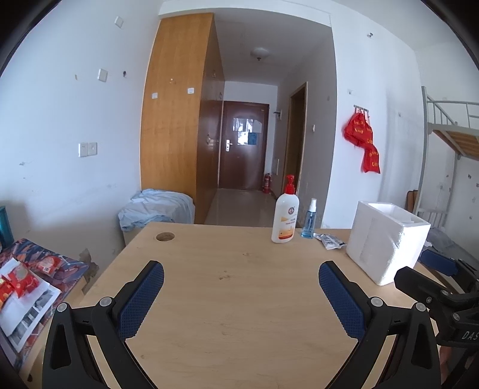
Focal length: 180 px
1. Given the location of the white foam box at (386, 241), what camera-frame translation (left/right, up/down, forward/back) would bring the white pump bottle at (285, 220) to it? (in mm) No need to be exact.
right by 207, then down by 42, then back by 182
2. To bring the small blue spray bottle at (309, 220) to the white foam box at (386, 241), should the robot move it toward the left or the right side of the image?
right
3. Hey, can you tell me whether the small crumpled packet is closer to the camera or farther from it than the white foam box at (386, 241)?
farther
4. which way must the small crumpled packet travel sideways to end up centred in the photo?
left
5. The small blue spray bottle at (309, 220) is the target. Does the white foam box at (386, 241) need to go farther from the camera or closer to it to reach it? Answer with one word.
farther
